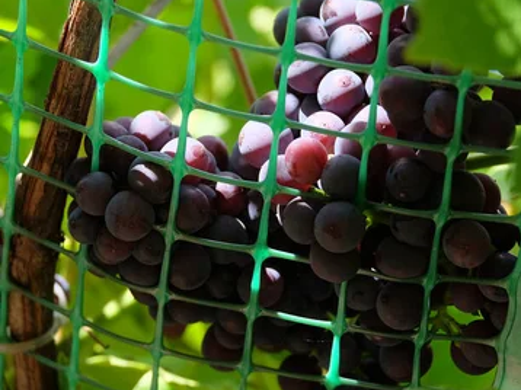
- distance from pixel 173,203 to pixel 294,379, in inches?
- Around 3.9 inches.
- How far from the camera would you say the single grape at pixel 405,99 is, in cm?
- The camera is 57.7 centimetres from the single grape at pixel 405,99.
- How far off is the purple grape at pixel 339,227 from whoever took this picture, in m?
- About 0.575 metres from the camera.
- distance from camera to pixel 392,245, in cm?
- It's roughly 59.2 centimetres from the lens.
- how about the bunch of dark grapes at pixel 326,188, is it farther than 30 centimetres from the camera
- yes
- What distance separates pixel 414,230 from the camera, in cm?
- Somewhere near 58.7 centimetres.
